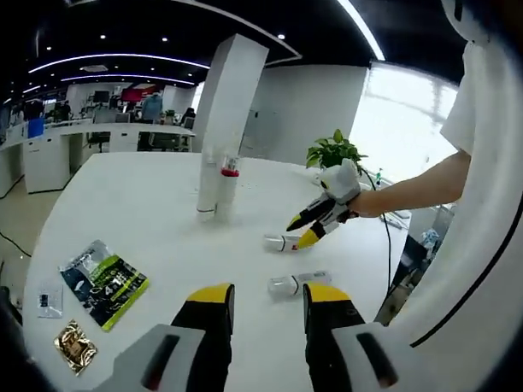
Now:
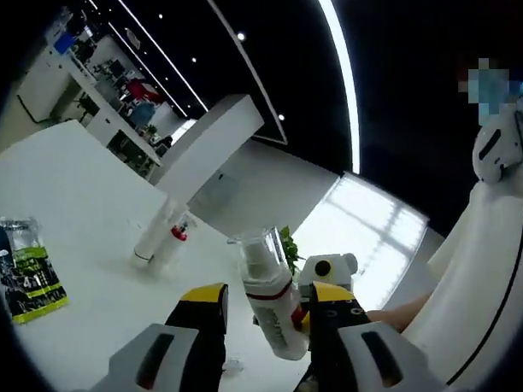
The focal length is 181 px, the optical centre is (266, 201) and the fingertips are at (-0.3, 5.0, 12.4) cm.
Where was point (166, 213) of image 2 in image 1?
[208, 159]
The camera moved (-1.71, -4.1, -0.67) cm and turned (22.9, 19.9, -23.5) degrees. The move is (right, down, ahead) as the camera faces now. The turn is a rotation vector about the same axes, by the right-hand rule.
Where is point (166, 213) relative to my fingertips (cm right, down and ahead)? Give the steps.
In image 1: (208, 159)
Lens distortion: too large to triangulate
Estimated depth ≈ 31.2 cm
Right of the camera ≈ -19.4 cm
Down from the camera ≈ 2.2 cm
Offset = (right, down, depth) − fingertips = (-19.4, 2.2, 31.2) − (-0.3, 5.0, 12.4) = (-19.1, -2.8, 18.8) cm
Is that point where the fingertips would close? no
